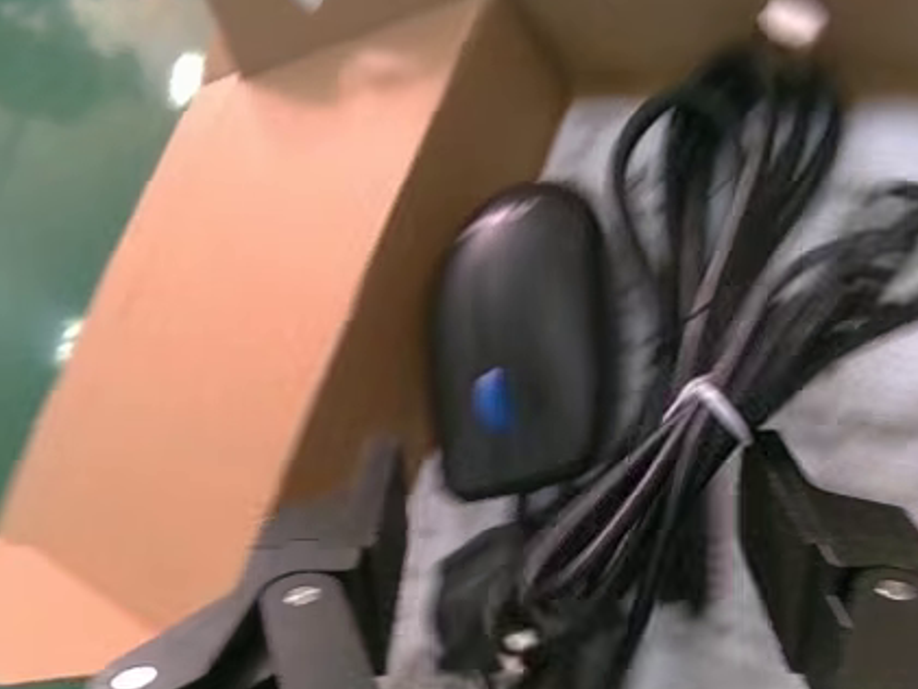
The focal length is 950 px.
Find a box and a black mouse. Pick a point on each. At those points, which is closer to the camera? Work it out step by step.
Box: pixel (373, 114), depth ≈ 30.8 cm
Black mouse: pixel (522, 365), depth ≈ 26.5 cm
Compare the depths: 26.5 < 30.8
Closer: black mouse
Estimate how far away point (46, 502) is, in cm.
36.2
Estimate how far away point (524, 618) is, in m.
0.23
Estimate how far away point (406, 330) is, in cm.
29.0
